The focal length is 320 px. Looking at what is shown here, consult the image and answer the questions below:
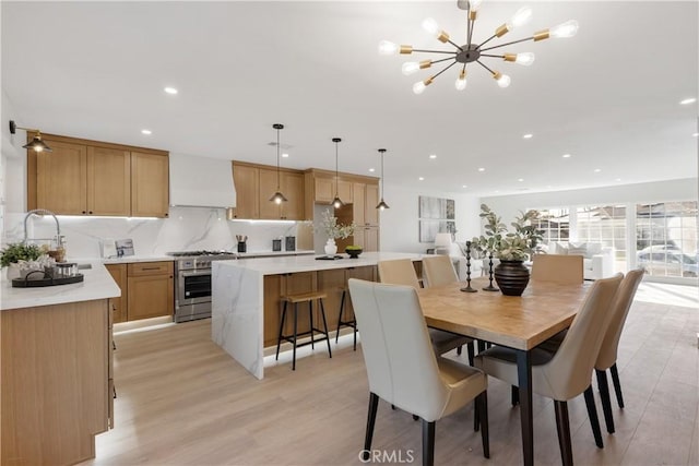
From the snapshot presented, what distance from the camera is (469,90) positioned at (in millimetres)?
2748

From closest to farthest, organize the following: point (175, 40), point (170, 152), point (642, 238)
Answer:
1. point (175, 40)
2. point (170, 152)
3. point (642, 238)

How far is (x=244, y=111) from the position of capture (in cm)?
319

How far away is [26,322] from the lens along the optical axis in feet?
5.25

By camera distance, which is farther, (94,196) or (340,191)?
(340,191)

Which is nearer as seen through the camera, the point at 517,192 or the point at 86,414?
the point at 86,414

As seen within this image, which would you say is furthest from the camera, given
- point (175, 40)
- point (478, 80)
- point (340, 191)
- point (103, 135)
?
point (340, 191)

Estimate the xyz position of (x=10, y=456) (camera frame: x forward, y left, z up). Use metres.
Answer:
(1.57, 1.64, -1.09)

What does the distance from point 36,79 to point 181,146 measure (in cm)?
196

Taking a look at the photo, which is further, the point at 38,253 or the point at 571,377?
the point at 38,253

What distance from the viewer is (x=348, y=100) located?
2947 millimetres

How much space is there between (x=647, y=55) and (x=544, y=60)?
26.2 inches

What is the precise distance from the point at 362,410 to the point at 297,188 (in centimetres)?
442

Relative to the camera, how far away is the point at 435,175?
6785 millimetres

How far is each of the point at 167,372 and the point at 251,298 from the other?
3.26 feet

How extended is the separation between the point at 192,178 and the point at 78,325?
11.4ft

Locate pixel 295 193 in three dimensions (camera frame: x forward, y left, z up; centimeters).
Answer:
(596, 100, 72)

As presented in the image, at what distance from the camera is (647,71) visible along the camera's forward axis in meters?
2.44

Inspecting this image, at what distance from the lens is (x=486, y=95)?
2850 millimetres

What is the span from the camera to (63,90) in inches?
105

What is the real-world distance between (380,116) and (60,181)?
391cm

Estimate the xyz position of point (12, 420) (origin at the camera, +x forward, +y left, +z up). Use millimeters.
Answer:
(1567, 1632, -910)

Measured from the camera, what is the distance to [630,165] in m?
5.84
